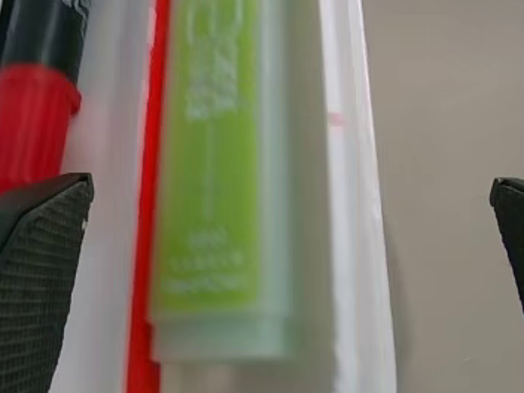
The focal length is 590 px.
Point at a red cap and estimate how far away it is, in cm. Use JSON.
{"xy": [36, 98], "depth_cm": 12.2}
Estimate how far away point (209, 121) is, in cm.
11.7
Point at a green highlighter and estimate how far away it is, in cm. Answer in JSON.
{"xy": [221, 302], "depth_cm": 10.3}
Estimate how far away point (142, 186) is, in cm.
12.3
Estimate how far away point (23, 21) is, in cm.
13.1
